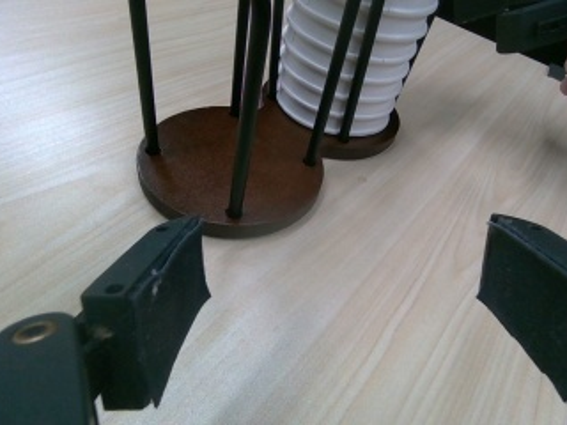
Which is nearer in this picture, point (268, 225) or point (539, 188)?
point (268, 225)

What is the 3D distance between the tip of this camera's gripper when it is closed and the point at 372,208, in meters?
0.130

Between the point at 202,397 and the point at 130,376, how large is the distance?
0.089 meters

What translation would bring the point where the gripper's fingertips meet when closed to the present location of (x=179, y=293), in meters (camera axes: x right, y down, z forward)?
(-0.039, 0.010, -0.026)

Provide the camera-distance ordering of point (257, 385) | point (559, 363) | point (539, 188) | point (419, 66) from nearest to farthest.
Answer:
point (559, 363)
point (257, 385)
point (539, 188)
point (419, 66)

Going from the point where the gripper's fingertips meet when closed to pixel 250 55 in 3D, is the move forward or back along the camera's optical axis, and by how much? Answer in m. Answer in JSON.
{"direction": "forward", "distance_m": 0.018}

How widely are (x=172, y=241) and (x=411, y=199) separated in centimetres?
19.6

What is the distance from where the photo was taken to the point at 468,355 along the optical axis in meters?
0.177

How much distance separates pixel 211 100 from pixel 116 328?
24.6 centimetres

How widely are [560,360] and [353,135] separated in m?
0.210

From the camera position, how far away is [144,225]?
20.0cm

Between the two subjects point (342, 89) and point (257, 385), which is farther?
point (342, 89)

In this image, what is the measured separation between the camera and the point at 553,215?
263 millimetres

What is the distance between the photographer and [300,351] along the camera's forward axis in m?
0.166

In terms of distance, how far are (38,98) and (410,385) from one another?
27.5 centimetres

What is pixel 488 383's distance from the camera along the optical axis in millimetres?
168

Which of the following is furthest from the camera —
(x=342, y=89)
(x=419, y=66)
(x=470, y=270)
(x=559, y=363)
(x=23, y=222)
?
(x=419, y=66)

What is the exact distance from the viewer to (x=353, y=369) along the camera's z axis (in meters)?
0.164

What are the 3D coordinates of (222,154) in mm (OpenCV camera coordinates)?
(-36, -34, 229)

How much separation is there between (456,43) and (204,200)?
425mm

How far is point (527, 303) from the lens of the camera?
0.078m

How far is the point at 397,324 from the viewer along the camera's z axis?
0.182 m

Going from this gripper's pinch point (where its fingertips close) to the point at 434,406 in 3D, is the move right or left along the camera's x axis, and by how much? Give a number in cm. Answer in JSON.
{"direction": "right", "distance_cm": 4.8}

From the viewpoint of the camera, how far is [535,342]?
0.076 m

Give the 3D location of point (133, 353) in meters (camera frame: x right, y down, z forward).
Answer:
(-0.026, 0.025, 0.068)

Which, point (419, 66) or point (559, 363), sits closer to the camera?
point (559, 363)

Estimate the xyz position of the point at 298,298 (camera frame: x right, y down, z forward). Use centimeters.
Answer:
(0.7, 4.1, 18.4)
